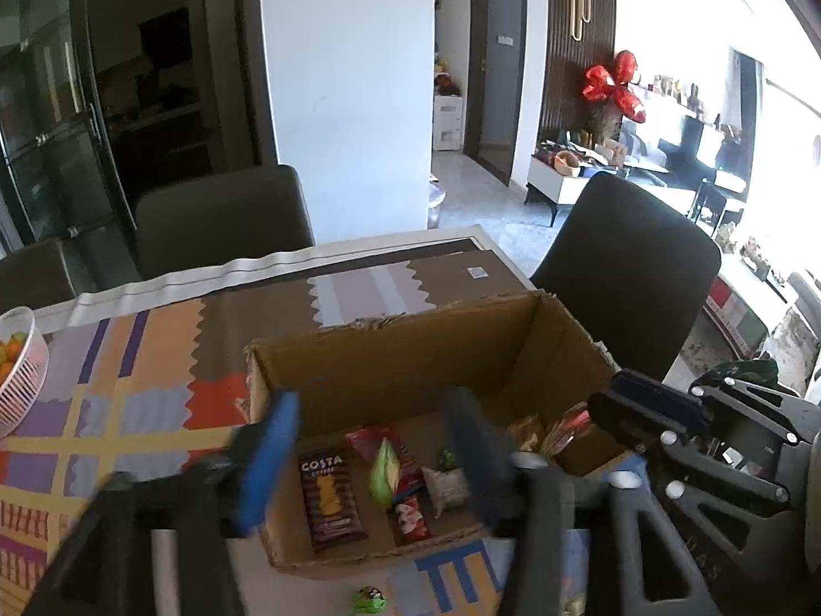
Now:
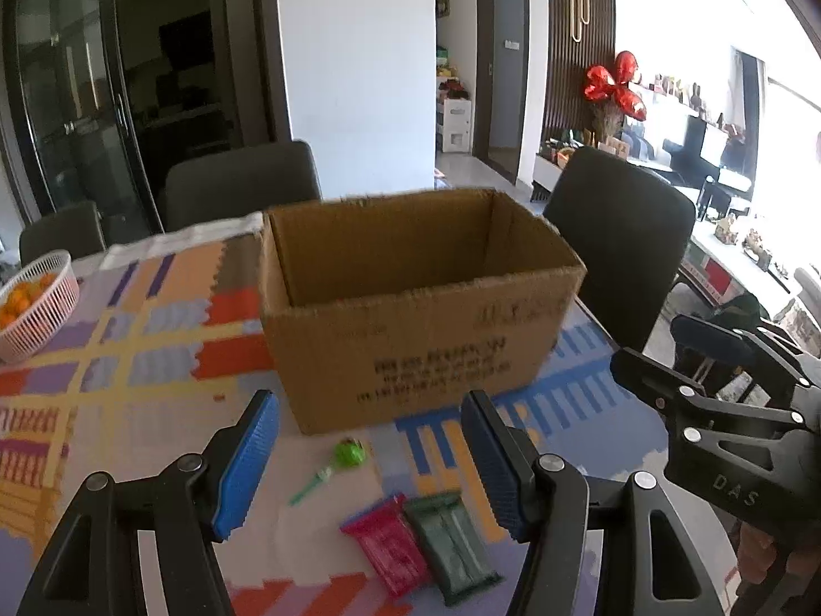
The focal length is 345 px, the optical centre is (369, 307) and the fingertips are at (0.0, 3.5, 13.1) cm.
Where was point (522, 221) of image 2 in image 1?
[574, 340]
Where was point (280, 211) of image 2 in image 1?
[268, 344]
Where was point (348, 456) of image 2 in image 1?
[370, 608]
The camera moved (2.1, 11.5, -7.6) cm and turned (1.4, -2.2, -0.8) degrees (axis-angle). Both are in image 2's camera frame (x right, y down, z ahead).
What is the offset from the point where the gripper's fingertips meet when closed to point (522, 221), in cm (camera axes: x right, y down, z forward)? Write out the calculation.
In image 1: (574, 340)
Lens distortion: too large to triangulate
Depth: about 29.4 cm
Right of the camera: about 14.4 cm
Down from the camera: about -8.1 cm
From the fingertips = (right, down, depth) - fingertips = (14.4, -8.1, 29.4) - (0.0, 3.5, 13.1) = (14.4, -11.6, 16.3) cm
Would closing now pinch that exact spot? no
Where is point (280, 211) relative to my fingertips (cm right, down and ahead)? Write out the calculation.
In image 1: (268, 344)
Lens distortion: small
Without the rotation = (268, 344) rotated by (-1.4, 2.2, 0.8) degrees = (281, 351)
Shift in y = 351 - 211 = 140 px
Pixels from centre = 351 - 307 = 44 px
Depth = (focal length * move down - pixels from centre * move ahead) / shift = (345 * 11.5 - 44 * (-7.6)) / 140 = (3967.5 - (-334.4)) / 140 = 4301.9 / 140 = 30.7 cm
Right of the camera: about -8.4 cm
Down from the camera: about -8.9 cm
From the fingertips = (right, down, depth) - fingertips = (-8.4, -8.9, 30.7) - (0.0, 3.5, 13.1) = (-8.4, -12.4, 17.6) cm
Would closing now pinch that exact spot? no
